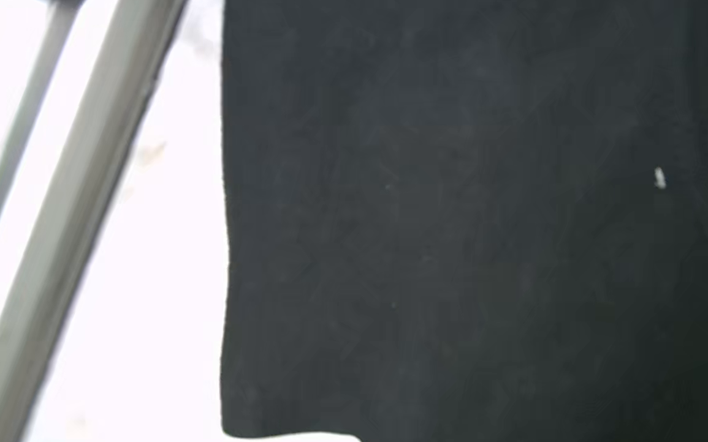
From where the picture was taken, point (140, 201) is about 11.9 centimeters away.
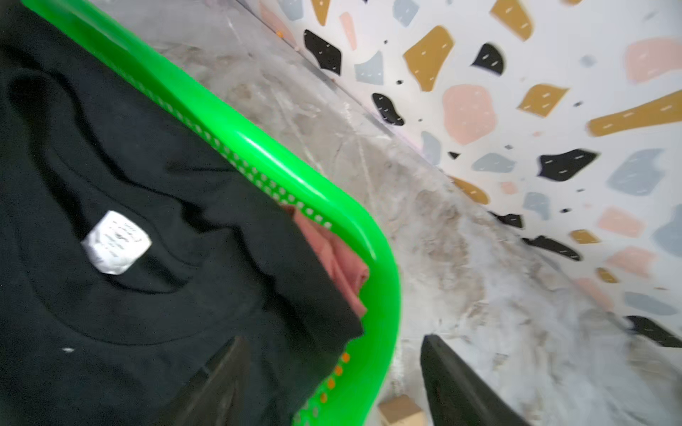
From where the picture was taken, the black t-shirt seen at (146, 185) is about 13.8 centimeters away.
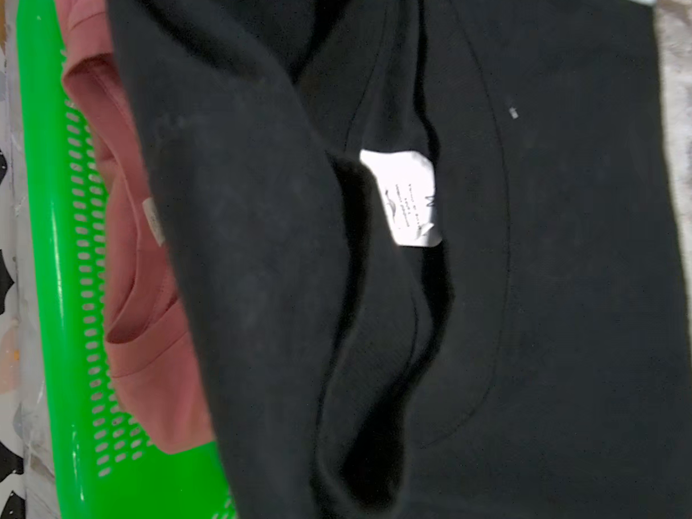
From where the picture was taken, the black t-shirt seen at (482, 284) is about 15.0 centimeters away.
